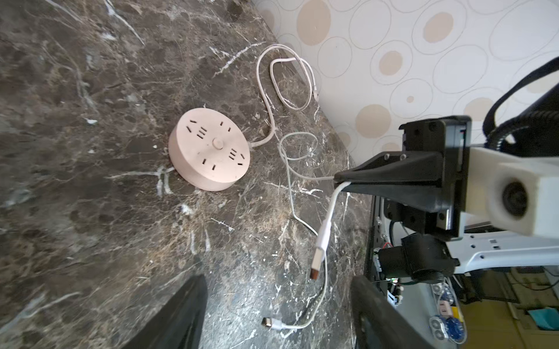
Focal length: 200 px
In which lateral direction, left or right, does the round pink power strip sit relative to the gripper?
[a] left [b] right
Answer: a
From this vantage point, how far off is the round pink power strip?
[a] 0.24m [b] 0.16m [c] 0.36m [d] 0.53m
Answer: a
